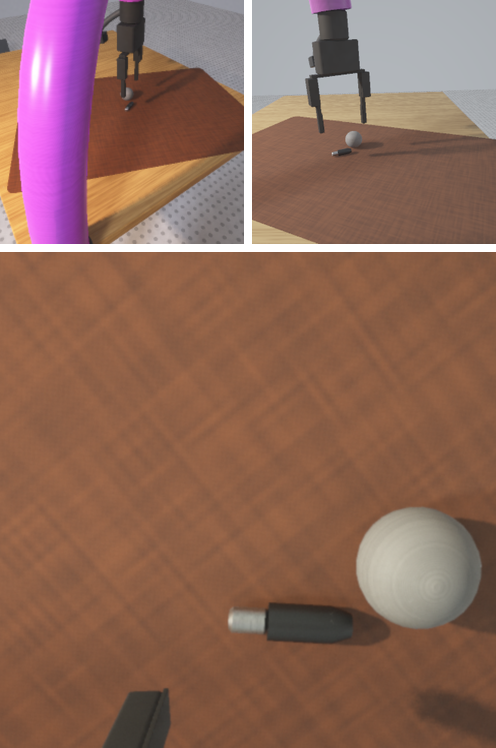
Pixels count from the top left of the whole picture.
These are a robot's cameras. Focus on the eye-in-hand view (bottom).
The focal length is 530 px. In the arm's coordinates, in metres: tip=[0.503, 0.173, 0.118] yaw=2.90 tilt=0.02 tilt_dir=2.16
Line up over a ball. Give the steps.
Ball: pixel (419, 567)
Where the gripper would land: (322, 621)
Offset right in the picture ~ 0.026 m
Offset up in the picture ~ 0.026 m
Picture right, in the arm's axes = (cos(yaw), sin(yaw)) = (cos(2.90), sin(2.90)) = (-0.971, 0.239)
Picture up, in the arm's axes = (-sin(yaw), cos(yaw)) = (-0.239, -0.971)
Move = offset right * picture right + offset up * picture up = 0.026 * (-0.971, 0.239) + 0.026 * (-0.239, -0.971) = (-0.031, -0.019) m
New position = tip + move = (0.503, 0.173) + (-0.031, -0.019) = (0.472, 0.154) m
Distance to move = sqrt((-0.031)**2 + (-0.019)**2) = 0.036 m
Lined up already (within 0.02 m)? 0.036 >= 0.02, so no
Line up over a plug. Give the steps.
Plug: pixel (293, 623)
Where the gripper would land: (322, 621)
Offset right in the picture ~ -0.010 m
Offset up in the picture ~ 0.000 m
Picture right, in the arm's axes = (cos(yaw), sin(yaw)) = (cos(2.90), sin(2.90)) = (-0.971, 0.239)
Picture up, in the arm's axes = (-sin(yaw), cos(yaw)) = (-0.239, -0.971)
Move = offset right * picture right + offset up * picture up = -0.010 * (-0.971, 0.239) + 0.000 * (-0.239, -0.971) = (0.010, -0.002) m
New position = tip + move = (0.503, 0.173) + (0.010, -0.002) = (0.513, 0.171) m
Distance to move = sqrt(0.010**2 + (-0.002)**2) = 0.010 m
Lined up already (within 0.02 m)? 0.010 < 0.02, so yes
